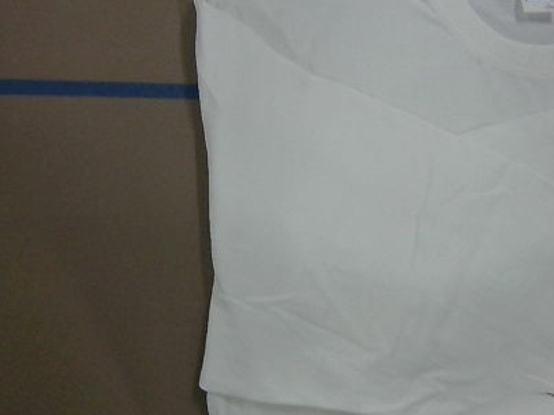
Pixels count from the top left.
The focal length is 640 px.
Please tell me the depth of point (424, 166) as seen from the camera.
Its depth is about 0.434m.
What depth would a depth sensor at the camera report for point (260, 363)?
0.403m or so.
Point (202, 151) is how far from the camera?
0.424m from the camera.
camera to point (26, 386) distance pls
It's about 0.395m away.
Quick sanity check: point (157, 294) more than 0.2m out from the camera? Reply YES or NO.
YES.
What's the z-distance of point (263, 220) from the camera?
It's 0.416m away.
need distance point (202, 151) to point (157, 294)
The distance is about 0.096m.
